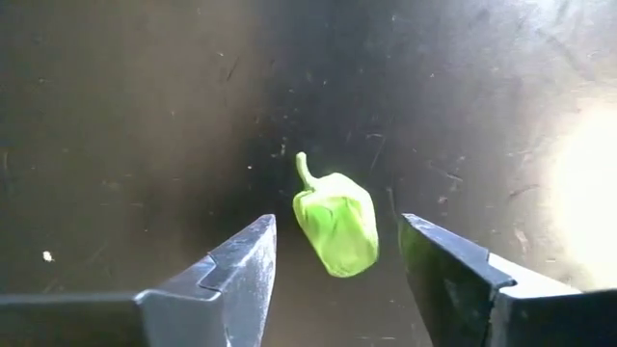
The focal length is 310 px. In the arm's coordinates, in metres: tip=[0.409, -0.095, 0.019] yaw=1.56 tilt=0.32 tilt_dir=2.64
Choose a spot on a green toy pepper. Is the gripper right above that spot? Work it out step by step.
Green toy pepper: pixel (333, 203)
Going straight down, the gripper lands at: (342, 226)
Offset right in the image ≈ -0.003 m
Offset up in the image ≈ 0.008 m
Image right, in the arm's axes = (cos(yaw), sin(yaw)) = (cos(1.56), sin(1.56)) = (0.011, 1.000)
Image up, in the arm's axes = (-sin(yaw), cos(yaw)) = (-1.000, 0.011)
Move = offset right × image right + offset up × image up = -0.003 × (0.011, 1.000) + 0.008 × (-1.000, 0.011) = (-0.008, -0.003) m
New position = tip + move = (0.409, -0.095) + (-0.008, -0.003) = (0.401, -0.098) m
Distance to move = √((-0.008)² + (-0.003)²) = 0.009 m
Lined up (within 0.02 m)? 0.009 < 0.02, so yes
